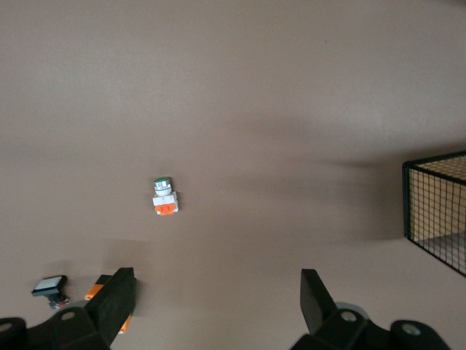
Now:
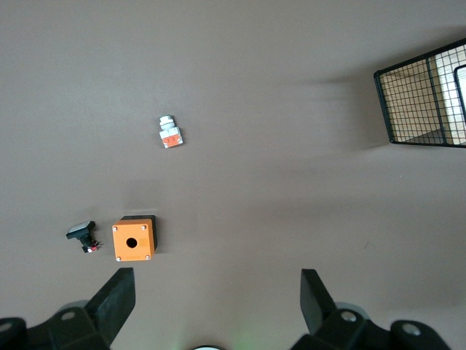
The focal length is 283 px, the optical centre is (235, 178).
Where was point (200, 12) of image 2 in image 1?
[220, 66]
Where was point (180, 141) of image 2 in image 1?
[176, 210]
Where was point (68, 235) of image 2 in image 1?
[34, 292]
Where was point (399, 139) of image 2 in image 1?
[415, 238]
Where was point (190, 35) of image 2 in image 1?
[204, 90]
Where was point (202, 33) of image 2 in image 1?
[218, 91]
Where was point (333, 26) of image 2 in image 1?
[369, 105]
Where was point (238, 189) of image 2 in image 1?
[232, 264]
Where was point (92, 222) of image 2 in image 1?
[63, 277]
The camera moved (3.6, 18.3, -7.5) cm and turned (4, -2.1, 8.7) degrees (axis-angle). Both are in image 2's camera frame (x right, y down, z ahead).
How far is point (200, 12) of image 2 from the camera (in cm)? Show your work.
In image 1: (220, 66)
Lens distortion: small
Without the rotation = (220, 66) rotated by (-4, 2.1, -8.7) degrees = (216, 91)
Disparity in y = 91 - 12 = 79 px
Pixels from centre = 91 - 178 = -87 px
Depth = (focal length · move down - pixels from centre · move ahead) / disparity = (283 · 18.3 - (-87) · (-7.5)) / 79 = (5178.9 - 652.5) / 79 = 4526.4 / 79 = 57.3 cm
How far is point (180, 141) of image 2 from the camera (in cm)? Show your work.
In image 1: (176, 210)
Lens distortion: small
Without the rotation = (176, 210) rotated by (-4, 2.1, -8.7) degrees = (193, 238)
Disparity in y = 238 - 141 = 97 px
Pixels from centre = 238 - 178 = 60 px
Depth = (focal length · move down - pixels from centre · move ahead) / disparity = (283 · 18.3 - 60 · (-7.5)) / 97 = (5178.9 - (-450)) / 97 = 5628.9 / 97 = 58.0 cm
